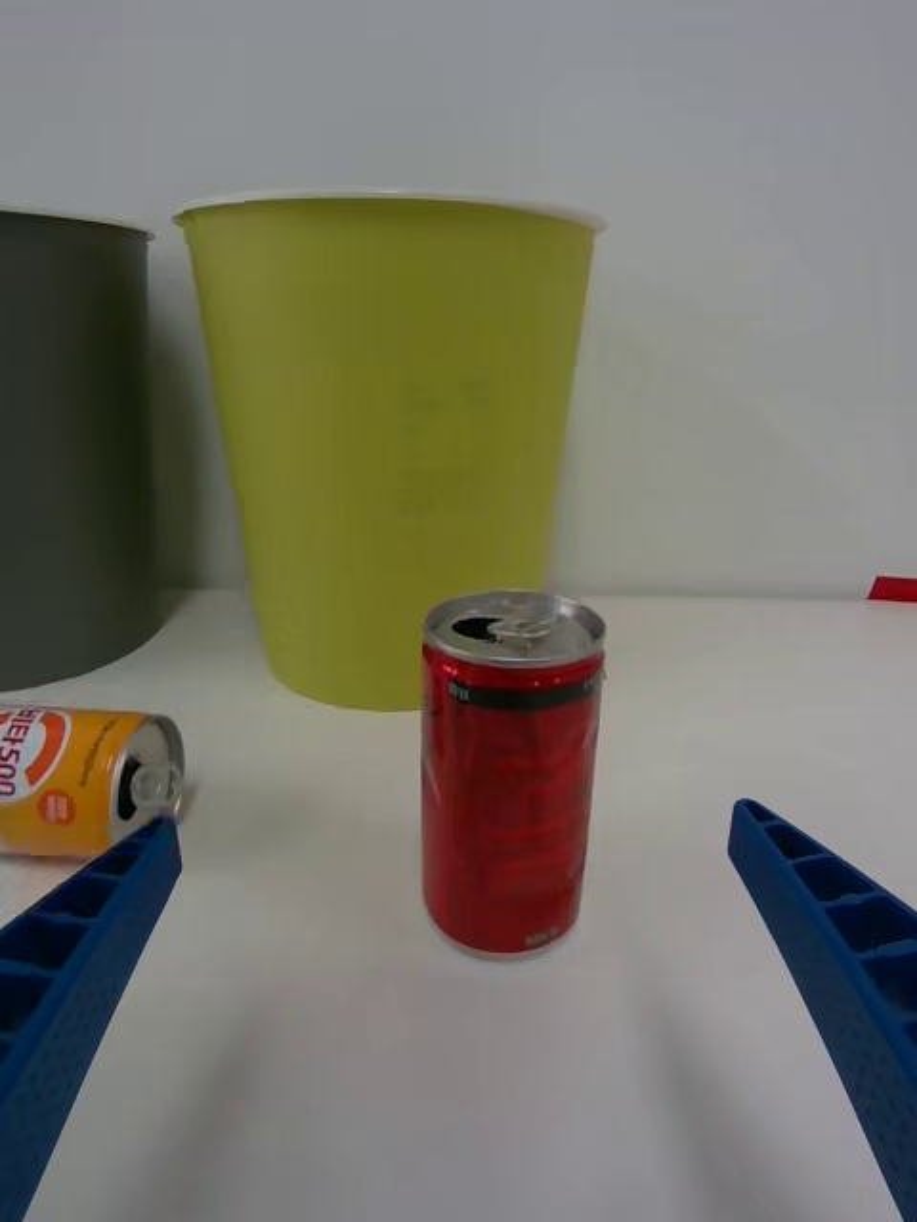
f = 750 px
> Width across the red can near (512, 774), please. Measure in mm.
Approximately 51 mm
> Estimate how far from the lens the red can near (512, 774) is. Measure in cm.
Approximately 20.3 cm
